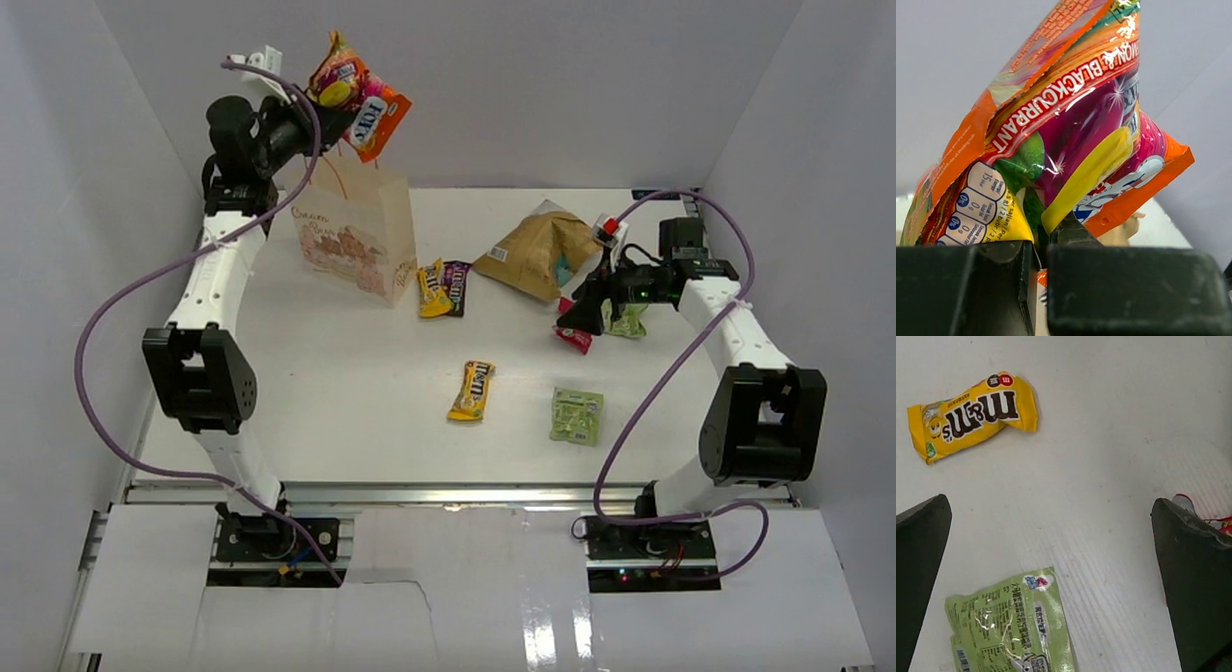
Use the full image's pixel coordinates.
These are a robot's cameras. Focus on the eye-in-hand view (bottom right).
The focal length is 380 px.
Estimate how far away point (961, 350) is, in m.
0.383
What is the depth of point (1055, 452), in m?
0.328
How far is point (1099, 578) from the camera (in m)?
0.295
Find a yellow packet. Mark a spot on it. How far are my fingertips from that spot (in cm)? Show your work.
Where the fingertips would meet: pixel (1050, 507), depth ≈ 14.9 cm
Yellow packet: pixel (971, 416), depth ≈ 32.9 cm
Forward = object depth - fingertip depth = 32.9 - 14.9 = 18.0 cm
Right of the fingertips ≈ -7.6 cm
Down from the fingertips ≈ -5.9 cm
Straight-line distance = √(forward² + right² + down²) = √(18.0² + (-7.6)² + (-5.9)²) = 20.4 cm
